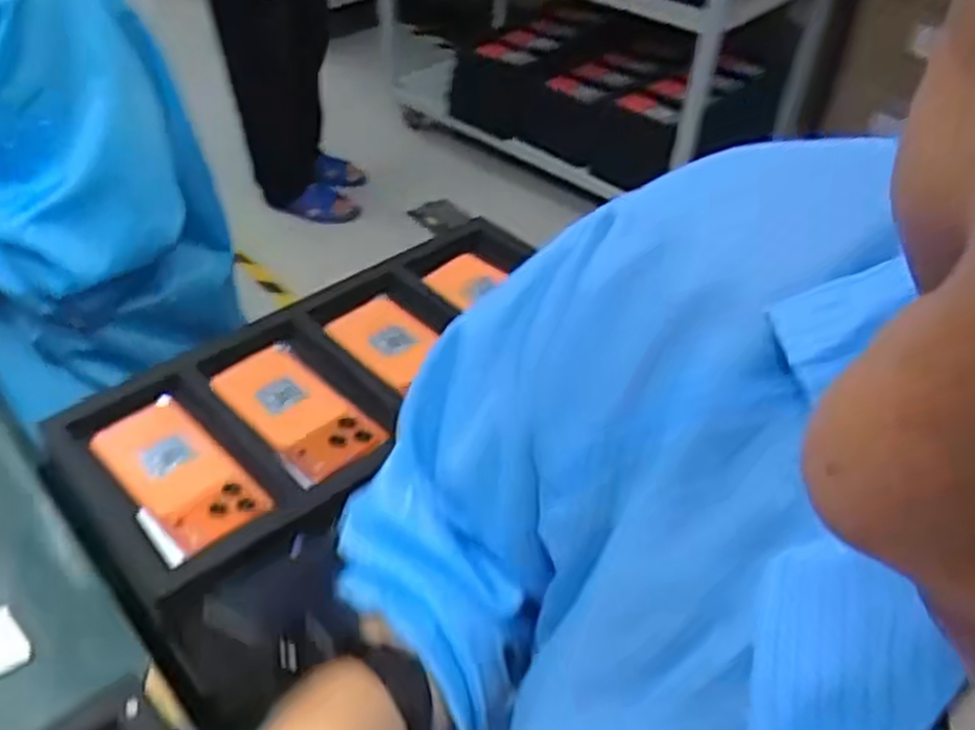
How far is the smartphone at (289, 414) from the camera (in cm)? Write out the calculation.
Opposite edges: (248, 356), (349, 464)
Real size parallel to the image plane ≈ 12.5 cm
Size in pixels = √((349 − 248)² + (464 − 356)²) = 148 px
Focal length ≈ 830 px
Distance = focal length × real size ÷ size in pixels = 830 × 12.5 ÷ 148 = 70.1 cm
